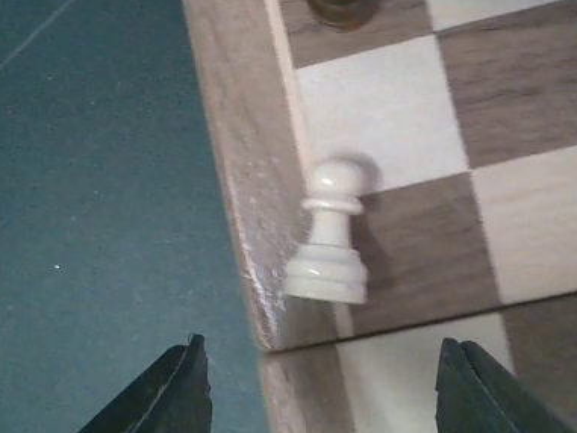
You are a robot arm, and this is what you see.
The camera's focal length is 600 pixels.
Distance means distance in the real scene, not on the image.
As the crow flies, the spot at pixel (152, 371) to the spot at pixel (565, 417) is 3 inches.
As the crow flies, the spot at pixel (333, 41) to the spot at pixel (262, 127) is 1 inch.
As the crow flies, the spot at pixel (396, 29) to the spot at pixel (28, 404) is 5 inches.
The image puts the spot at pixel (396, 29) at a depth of 5 inches.
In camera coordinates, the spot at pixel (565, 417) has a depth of 5 inches.
